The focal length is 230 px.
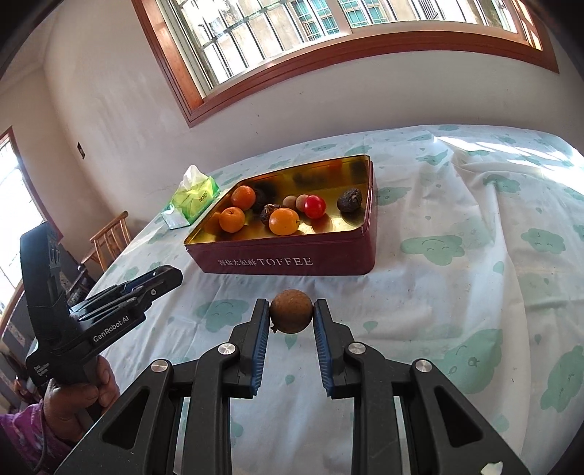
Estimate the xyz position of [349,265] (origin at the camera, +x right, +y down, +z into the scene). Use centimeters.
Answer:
(5.2, 1.5, 19.7)

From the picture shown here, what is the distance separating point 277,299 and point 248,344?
39mm

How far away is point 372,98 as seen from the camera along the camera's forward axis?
541 millimetres

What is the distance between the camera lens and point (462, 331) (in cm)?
12.1

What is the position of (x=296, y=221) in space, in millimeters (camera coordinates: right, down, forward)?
(7, -33, 277)

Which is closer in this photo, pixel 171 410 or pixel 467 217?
pixel 171 410

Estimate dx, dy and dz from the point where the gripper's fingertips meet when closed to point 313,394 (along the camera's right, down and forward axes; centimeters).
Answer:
(1.5, 6.6, 0.5)

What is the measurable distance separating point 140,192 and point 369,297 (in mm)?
1867

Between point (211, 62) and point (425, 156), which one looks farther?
point (211, 62)

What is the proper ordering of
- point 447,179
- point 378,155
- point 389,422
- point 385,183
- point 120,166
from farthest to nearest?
point 120,166, point 378,155, point 385,183, point 447,179, point 389,422

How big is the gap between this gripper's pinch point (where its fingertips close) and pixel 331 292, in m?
0.078

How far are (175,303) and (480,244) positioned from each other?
36.5cm

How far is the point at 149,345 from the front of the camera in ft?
0.737

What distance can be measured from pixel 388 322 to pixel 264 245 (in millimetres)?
131

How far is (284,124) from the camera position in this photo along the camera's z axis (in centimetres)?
72.3

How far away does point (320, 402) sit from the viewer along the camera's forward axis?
12.8 cm

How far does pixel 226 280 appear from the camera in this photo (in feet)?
0.883

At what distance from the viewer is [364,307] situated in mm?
175

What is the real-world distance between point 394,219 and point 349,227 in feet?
0.178

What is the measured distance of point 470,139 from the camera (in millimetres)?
326

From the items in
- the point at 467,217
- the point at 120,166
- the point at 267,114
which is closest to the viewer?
the point at 467,217

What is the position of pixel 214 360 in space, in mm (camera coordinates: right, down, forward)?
(-28, 40, 71)

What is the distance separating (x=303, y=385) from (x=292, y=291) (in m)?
0.079

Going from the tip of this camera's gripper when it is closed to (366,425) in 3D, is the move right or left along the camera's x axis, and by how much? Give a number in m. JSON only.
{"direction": "right", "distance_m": 0.019}

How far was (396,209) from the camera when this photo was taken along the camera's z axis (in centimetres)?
25.1

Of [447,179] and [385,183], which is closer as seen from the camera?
[447,179]

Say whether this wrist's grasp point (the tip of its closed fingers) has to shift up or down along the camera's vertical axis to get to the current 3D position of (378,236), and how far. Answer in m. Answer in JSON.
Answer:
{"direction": "up", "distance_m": 0.049}
